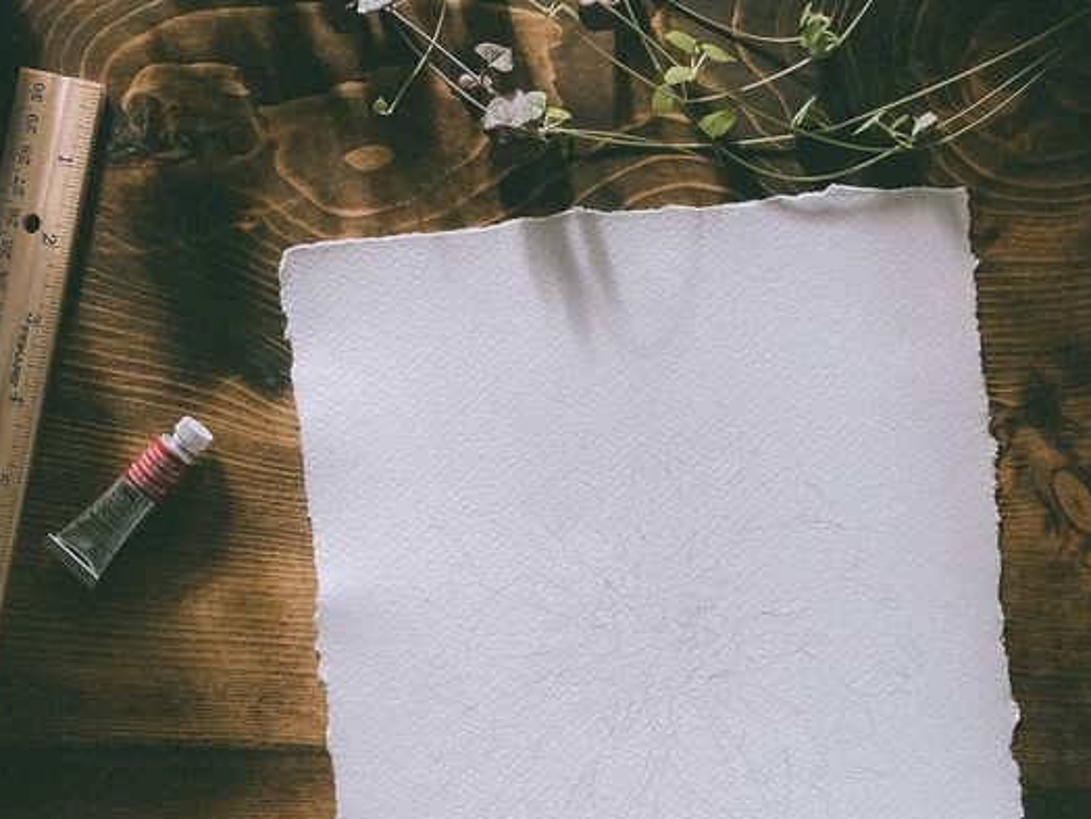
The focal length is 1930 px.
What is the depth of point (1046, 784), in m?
0.61
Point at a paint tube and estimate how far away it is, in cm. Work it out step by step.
Pixel: (128, 501)
Endpoints: (67, 569), (200, 424)
Size in the image = √((200 - 67)² + (569 - 424)²) = 197 px
True size ≈ 6.2 cm
Depth = focal length · true size / size in the image = 1930 · 6.2 / 197 = 60.7 cm
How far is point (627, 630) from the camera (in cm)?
61.3
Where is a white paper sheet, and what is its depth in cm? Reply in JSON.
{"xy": [665, 674], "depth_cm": 61.3}
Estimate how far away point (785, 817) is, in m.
0.61
